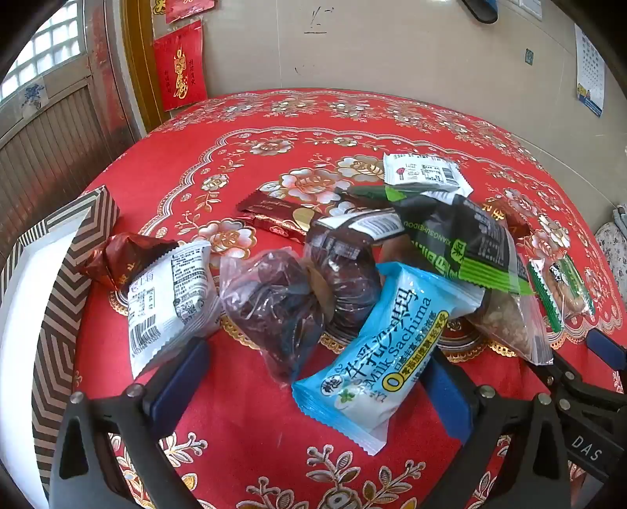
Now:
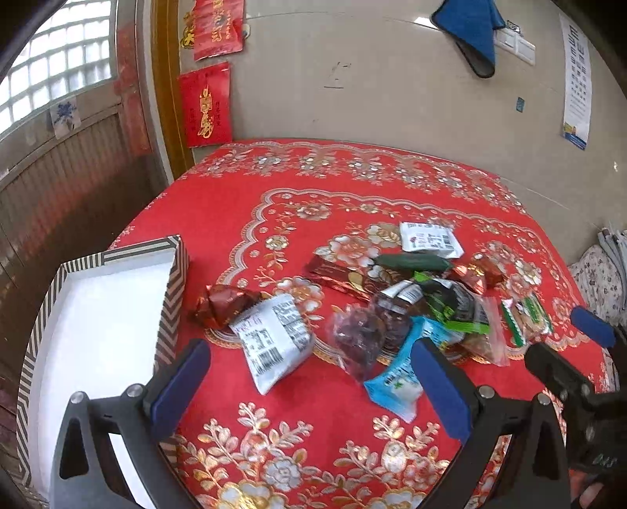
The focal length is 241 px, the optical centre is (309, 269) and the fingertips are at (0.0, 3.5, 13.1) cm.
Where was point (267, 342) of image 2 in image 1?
[149, 307]
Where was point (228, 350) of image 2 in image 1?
[123, 318]
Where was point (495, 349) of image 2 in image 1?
[530, 335]
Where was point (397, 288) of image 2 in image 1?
[353, 216]
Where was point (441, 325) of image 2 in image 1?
[440, 279]
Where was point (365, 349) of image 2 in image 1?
[280, 324]
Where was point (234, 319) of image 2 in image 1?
[133, 276]
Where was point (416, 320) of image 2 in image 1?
[388, 271]
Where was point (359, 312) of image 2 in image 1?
[277, 258]
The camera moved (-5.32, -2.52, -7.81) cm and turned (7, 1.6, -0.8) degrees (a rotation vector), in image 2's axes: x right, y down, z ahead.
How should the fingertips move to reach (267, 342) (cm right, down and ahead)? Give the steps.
Match in image 1: (149, 307)
Lens distortion: too large to triangulate
Estimated depth ~ 17.4 cm
Right of the camera ~ -3.2 cm
Down from the camera ~ 5.5 cm
From the fingertips = (right, down, depth) - fingertips = (-3.2, 5.5, 17.4) - (0.0, 3.5, 13.1) = (-3.2, 2.0, 4.3) cm
Would closing now pinch that exact spot? no
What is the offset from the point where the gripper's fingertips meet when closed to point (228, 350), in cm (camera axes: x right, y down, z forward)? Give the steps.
Match in image 1: (123, 318)
Lens distortion: too large to triangulate
Estimated depth ~ 19.0 cm
Right of the camera ~ -7.0 cm
Down from the camera ~ 7.0 cm
From the fingertips = (right, down, depth) - fingertips = (-7.0, 7.0, 19.0) - (0.0, 3.5, 13.1) = (-7.0, 3.5, 5.9) cm
Would closing now pinch that exact spot? no
